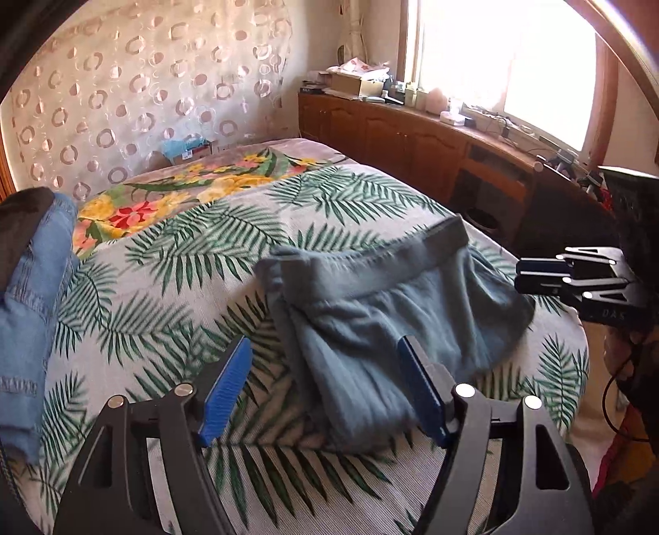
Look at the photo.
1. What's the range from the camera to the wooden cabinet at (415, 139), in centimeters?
120.2 cm
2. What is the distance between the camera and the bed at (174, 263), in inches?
9.2 in
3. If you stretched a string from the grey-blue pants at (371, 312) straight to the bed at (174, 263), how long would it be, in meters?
0.202 m
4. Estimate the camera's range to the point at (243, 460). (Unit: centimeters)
11.9 cm
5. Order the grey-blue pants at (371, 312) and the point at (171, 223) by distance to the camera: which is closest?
The grey-blue pants at (371, 312)
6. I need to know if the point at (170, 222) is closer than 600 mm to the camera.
Yes
